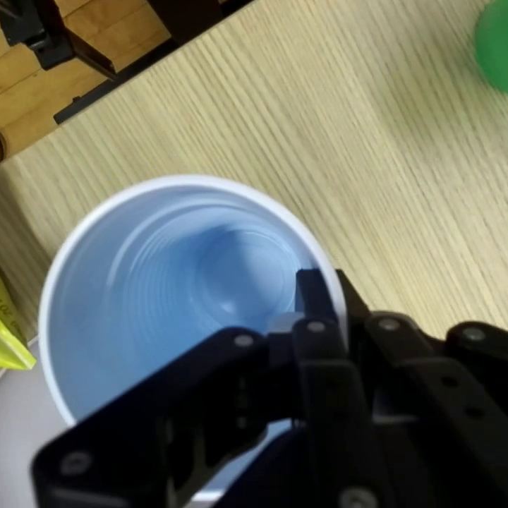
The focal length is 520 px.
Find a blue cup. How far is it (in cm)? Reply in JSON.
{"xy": [178, 262], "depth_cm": 23.6}
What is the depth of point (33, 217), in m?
0.301
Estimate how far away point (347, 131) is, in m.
0.279
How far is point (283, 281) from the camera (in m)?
0.256
